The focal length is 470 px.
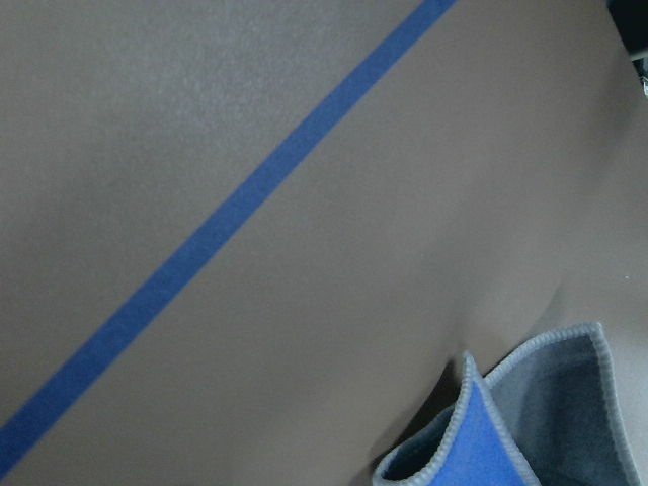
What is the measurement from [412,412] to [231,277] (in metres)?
0.10

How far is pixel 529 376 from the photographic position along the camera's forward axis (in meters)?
0.23

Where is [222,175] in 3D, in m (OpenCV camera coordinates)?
(-0.034, -0.022, 0.157)

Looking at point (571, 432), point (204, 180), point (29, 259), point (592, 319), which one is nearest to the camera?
point (29, 259)

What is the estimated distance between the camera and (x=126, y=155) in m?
0.14

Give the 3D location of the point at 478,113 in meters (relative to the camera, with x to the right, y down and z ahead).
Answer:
(0.072, -0.060, 0.219)

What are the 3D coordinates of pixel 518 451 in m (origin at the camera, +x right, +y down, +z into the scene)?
(0.092, 0.100, 0.222)

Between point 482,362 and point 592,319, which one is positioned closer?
point 482,362

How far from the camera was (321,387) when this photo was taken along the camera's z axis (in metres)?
0.18

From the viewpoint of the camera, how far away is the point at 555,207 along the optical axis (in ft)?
0.82

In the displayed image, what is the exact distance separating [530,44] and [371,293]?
0.512 ft

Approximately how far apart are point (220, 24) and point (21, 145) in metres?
0.07

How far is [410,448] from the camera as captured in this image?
194 millimetres

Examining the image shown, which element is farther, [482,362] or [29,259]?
[482,362]

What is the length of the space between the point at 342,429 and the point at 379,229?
81 millimetres

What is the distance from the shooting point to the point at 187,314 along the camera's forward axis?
152mm

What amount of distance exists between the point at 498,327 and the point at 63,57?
0.21m

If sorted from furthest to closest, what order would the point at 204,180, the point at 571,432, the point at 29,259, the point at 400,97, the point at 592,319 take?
the point at 592,319 > the point at 571,432 > the point at 400,97 > the point at 204,180 > the point at 29,259

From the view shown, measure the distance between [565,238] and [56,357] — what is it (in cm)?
24.5

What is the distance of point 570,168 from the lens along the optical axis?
25.7 centimetres

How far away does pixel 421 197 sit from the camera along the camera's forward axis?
0.20m

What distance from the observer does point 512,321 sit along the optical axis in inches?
9.27
